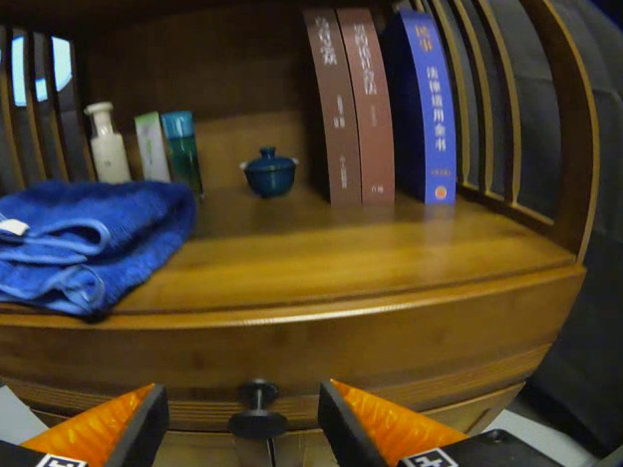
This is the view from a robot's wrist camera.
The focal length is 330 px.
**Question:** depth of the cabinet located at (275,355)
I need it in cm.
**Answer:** 18.2 cm.

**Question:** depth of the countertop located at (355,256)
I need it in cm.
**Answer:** 23.8 cm.

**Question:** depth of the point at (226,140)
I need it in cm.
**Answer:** 48.6 cm.

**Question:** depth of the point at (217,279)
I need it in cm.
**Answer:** 21.2 cm.

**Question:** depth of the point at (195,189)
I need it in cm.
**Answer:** 40.3 cm.

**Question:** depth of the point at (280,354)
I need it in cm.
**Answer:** 18.2 cm.

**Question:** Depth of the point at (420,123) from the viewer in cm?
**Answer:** 33.0 cm.

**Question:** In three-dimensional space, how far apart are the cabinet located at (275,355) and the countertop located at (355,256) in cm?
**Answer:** 10.0 cm.

